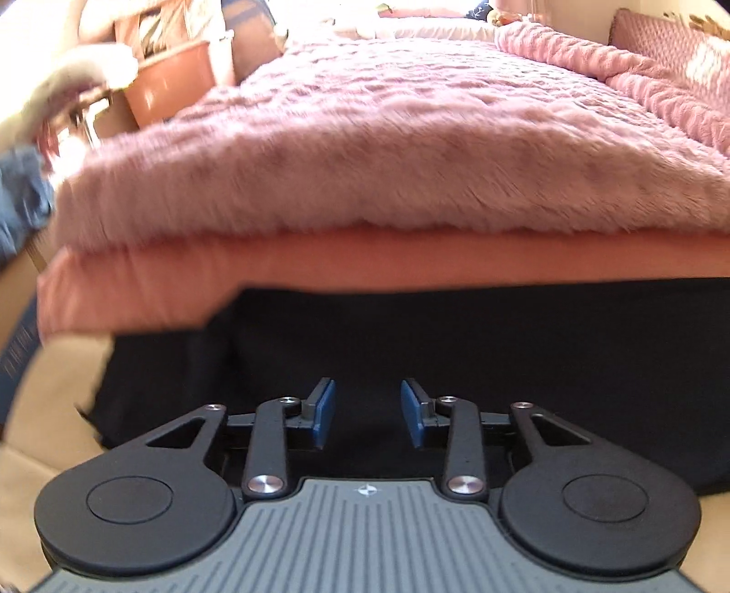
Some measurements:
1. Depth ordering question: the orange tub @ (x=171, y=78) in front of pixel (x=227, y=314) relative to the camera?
no
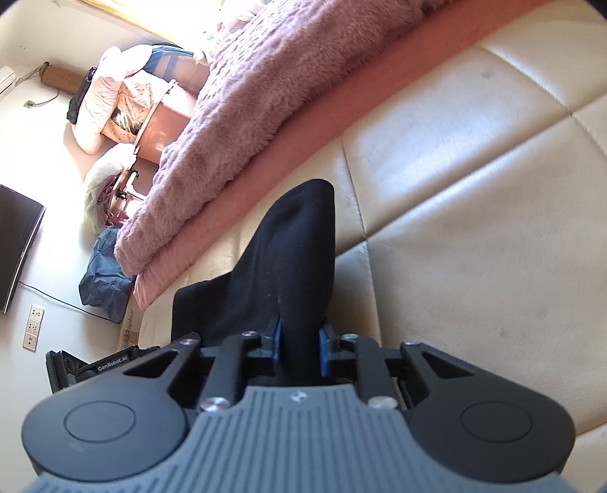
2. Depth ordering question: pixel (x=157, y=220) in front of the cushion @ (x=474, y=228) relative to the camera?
no
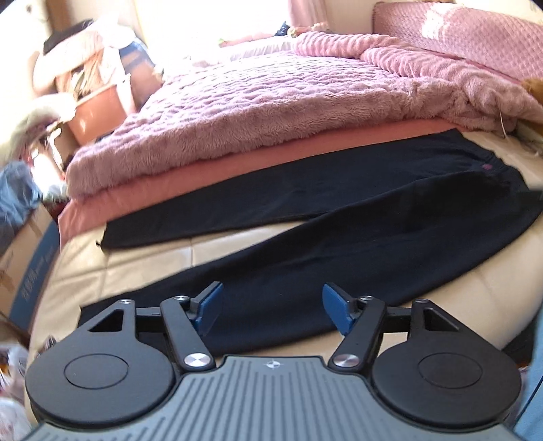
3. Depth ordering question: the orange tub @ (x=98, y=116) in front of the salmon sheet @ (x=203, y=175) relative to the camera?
no
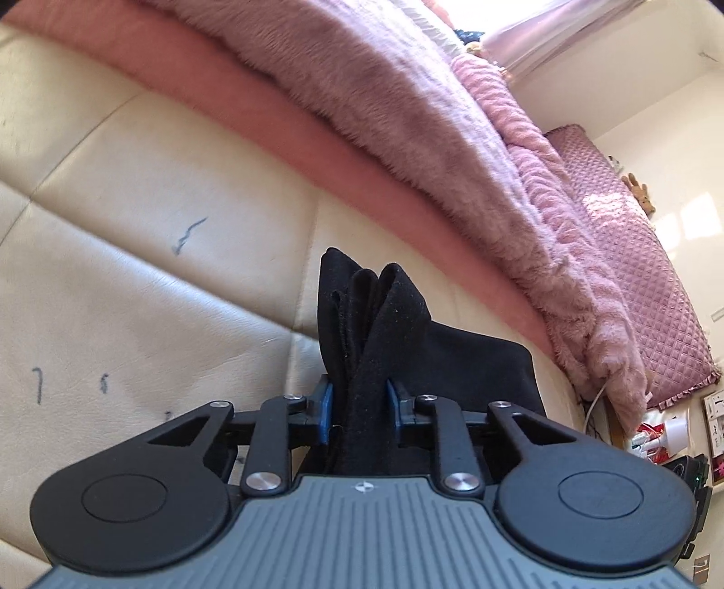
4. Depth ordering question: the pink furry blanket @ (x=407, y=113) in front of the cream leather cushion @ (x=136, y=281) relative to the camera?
no
